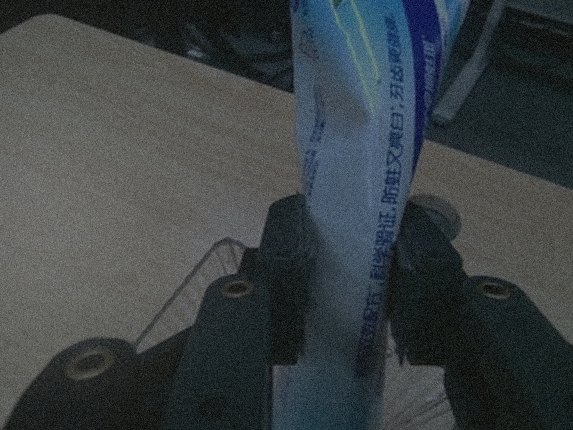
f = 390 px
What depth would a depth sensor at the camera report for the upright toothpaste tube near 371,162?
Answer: 7.8 centimeters or so.
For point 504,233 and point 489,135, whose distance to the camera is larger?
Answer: I'd go with point 489,135.
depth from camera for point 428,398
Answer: Roughly 22.7 centimeters from the viewpoint.
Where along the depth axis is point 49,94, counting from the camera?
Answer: Roughly 42.2 centimeters.
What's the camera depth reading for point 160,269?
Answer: I'd say 29.1 centimeters.
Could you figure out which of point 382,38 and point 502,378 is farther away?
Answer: Point 382,38 lies farther out.
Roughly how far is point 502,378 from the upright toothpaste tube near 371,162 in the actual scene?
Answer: That's roughly 4.4 centimeters.
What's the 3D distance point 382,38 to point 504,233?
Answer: Somewhere around 26.5 centimeters.
